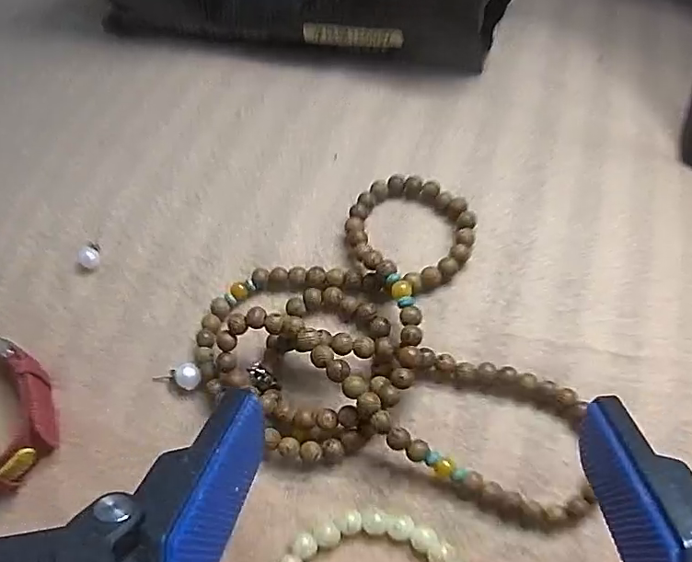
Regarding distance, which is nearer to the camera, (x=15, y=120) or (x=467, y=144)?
(x=467, y=144)

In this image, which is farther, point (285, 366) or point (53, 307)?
point (53, 307)

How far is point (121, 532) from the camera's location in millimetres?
73

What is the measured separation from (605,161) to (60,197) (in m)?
0.236

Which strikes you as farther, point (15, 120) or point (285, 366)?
point (15, 120)

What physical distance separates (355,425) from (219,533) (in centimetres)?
7.7

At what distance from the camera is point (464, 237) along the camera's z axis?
18.7 centimetres

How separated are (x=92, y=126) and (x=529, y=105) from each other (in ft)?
0.683

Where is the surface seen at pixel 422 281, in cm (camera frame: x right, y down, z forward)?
(2.5, 0.0, 18.4)

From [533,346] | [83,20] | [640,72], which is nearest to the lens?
[533,346]

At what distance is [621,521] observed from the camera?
84 mm

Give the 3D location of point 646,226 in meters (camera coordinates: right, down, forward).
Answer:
(0.106, -0.019, 0.181)

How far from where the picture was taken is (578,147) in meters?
0.203

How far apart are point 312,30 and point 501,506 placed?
0.676ft

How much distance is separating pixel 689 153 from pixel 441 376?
5.35 inches

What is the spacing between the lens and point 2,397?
7.62 inches

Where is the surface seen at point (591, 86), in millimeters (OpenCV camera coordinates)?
(104, -83, 217)

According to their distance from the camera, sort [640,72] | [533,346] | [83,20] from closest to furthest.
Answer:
[533,346] → [640,72] → [83,20]

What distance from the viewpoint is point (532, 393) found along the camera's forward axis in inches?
6.35

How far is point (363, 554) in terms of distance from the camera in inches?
5.86

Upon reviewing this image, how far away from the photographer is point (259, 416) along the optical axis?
11.6 cm

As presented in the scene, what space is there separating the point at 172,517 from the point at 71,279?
165 mm

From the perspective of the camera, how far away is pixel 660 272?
6.77 inches
